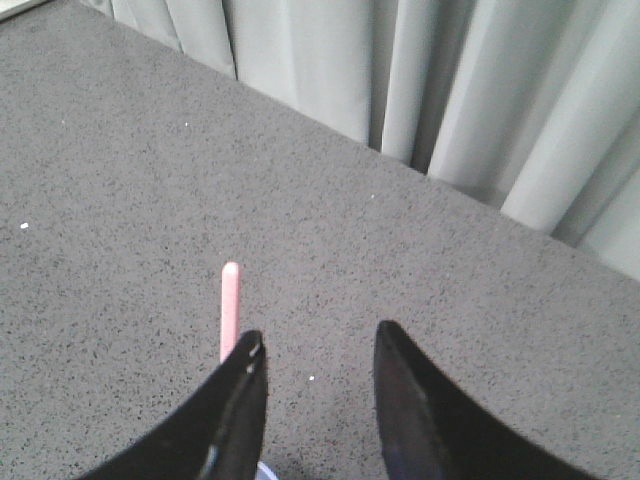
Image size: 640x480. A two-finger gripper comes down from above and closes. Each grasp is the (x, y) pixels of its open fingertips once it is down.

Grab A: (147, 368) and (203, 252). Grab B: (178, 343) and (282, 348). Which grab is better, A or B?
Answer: B

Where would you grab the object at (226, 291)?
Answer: [[202, 322], [268, 324]]

